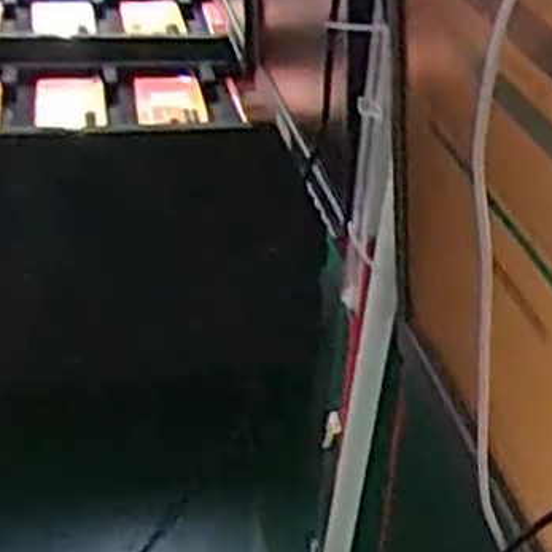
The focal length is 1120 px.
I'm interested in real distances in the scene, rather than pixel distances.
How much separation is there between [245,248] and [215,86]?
249 millimetres

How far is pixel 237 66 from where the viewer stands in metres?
1.354

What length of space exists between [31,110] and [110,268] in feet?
0.808

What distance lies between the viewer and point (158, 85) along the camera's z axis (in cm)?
136.4

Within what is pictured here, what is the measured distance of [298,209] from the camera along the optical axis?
117.9 centimetres

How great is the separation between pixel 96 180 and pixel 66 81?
0.185m

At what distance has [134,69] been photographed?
54.03 inches

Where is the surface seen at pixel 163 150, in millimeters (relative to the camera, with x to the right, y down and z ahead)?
(-118, -132, 1207)

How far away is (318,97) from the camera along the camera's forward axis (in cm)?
126.8

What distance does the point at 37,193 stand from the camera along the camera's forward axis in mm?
1229

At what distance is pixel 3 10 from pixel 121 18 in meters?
0.170

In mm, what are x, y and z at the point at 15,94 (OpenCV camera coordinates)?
(-306, -212, 1363)

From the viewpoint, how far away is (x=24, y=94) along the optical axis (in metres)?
1.358

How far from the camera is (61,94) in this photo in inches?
53.13

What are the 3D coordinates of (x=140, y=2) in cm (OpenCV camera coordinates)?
(-18.3, -37.3, 157.6)

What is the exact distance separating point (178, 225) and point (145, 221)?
0.036m

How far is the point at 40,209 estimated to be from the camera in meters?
1.228

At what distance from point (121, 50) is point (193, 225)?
29.4 cm
